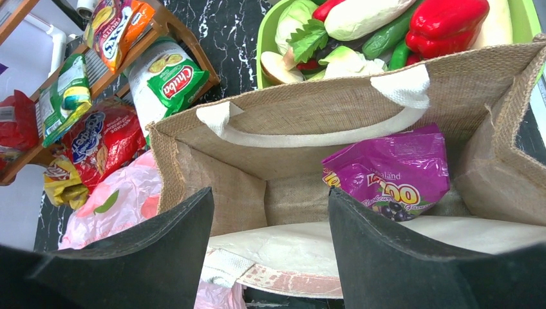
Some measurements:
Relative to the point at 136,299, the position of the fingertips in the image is higher.
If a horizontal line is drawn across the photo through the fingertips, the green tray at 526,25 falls above it.
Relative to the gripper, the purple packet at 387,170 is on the right.
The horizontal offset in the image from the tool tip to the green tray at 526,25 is 30 cm to the right.
